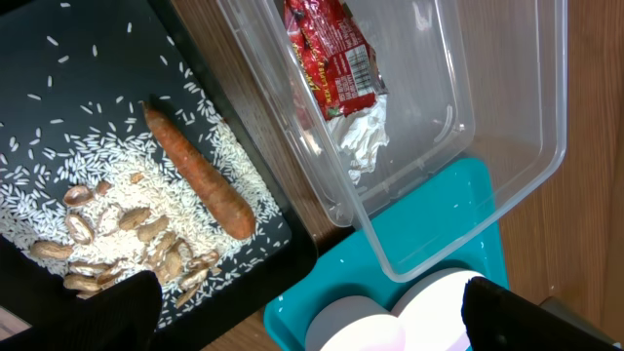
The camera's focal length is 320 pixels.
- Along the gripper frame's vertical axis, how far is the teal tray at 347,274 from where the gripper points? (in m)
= down: 0.182
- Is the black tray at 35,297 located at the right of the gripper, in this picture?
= No.
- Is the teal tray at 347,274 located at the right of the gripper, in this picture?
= Yes.
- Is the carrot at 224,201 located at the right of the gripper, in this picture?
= No.
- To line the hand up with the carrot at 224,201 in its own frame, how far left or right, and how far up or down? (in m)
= left: 0.068 / down: 0.052
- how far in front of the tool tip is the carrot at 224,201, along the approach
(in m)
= 0.140
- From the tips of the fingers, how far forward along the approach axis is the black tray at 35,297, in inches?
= 3.7
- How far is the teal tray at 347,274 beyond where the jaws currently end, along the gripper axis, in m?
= 0.200
